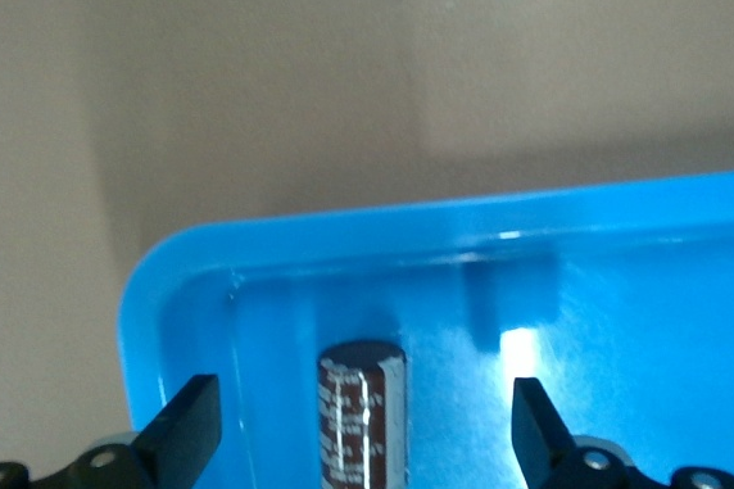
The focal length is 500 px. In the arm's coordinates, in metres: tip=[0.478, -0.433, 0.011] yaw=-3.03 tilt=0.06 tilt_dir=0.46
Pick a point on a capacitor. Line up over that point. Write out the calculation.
Capacitor: at (363, 425)
Where the gripper would land: (365, 406)
Gap right in the image ~ 0.000 m
Gap up in the image ~ -0.001 m
Image right, in the arm's axes = (cos(yaw), sin(yaw)) = (cos(-3.03), sin(-3.03)) = (-0.994, -0.111)
Image up, in the arm's axes = (-sin(yaw), cos(yaw)) = (0.111, -0.994)
Move = gap right * image right + gap up * image up = 0.000 * (-0.994, -0.111) + (-0.001) * (0.111, -0.994) = (0.000, 0.001) m
Target = tip + move = (0.478, -0.433) + (0.000, 0.001) = (0.478, -0.432) m
Length of the move = sqrt(0.000**2 + 0.001**2) = 0.001 m
Lined up already (within 0.02 m)? 0.001 < 0.02, so yes
